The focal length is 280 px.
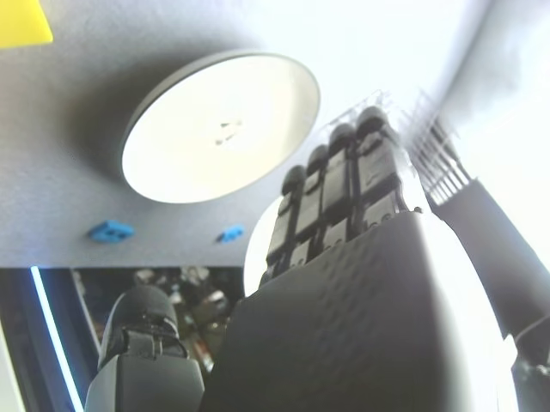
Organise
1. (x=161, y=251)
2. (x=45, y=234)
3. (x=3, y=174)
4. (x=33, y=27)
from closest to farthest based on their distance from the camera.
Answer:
(x=33, y=27) < (x=3, y=174) < (x=45, y=234) < (x=161, y=251)

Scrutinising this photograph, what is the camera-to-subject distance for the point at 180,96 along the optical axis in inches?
8.09

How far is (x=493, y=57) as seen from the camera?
387 millimetres

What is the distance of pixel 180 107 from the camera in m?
0.217

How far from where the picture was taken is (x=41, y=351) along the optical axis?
1.478ft

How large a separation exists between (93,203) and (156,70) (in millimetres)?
156

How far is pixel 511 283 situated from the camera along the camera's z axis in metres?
0.594

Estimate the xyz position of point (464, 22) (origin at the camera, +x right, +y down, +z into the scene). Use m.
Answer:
(0.207, -0.240, 0.338)

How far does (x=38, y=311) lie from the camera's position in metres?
0.478

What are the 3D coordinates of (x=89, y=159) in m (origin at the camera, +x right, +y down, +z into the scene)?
(-0.163, -0.048, 0.224)

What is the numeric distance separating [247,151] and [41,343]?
48.0cm

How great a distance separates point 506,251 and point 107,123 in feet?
2.294

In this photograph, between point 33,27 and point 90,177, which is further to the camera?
point 90,177

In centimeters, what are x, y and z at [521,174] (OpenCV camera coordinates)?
(38.3, -7.5, 47.3)

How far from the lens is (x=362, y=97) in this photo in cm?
35.9

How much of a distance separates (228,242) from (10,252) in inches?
13.90

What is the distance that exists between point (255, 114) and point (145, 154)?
0.112 metres

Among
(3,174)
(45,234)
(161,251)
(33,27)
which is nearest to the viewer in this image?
(33,27)

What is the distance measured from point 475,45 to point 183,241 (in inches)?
20.87

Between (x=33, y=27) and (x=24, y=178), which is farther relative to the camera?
(x=24, y=178)

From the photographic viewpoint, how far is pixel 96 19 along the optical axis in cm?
14.7

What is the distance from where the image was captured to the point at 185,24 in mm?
174
